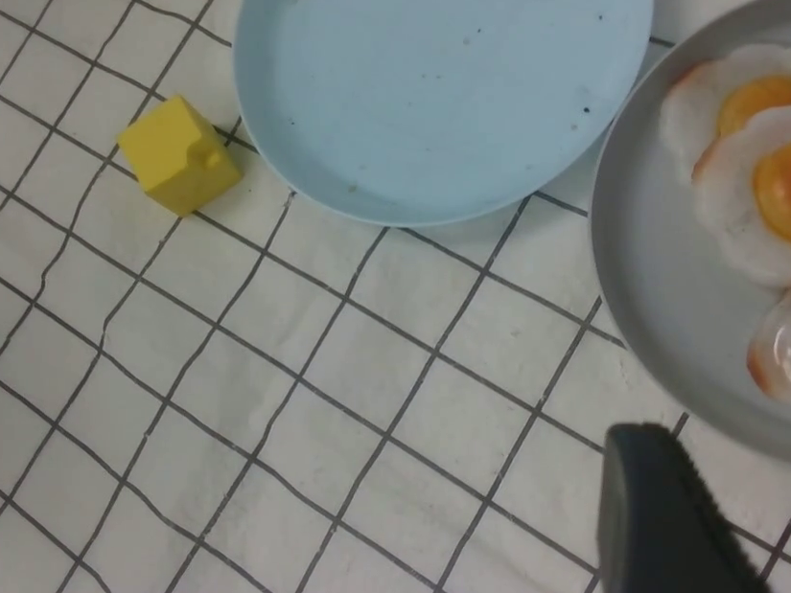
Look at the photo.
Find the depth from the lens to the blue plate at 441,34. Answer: 0.396 meters
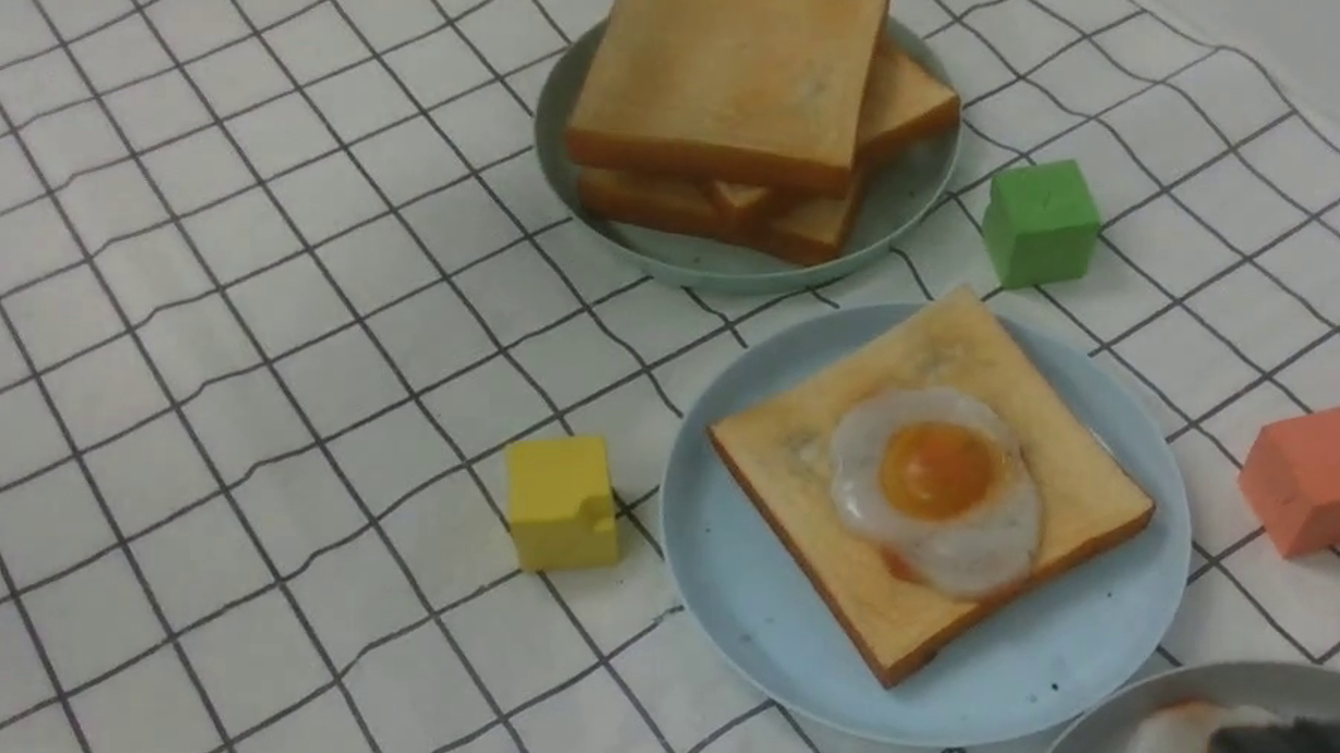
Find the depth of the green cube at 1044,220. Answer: 0.538 meters
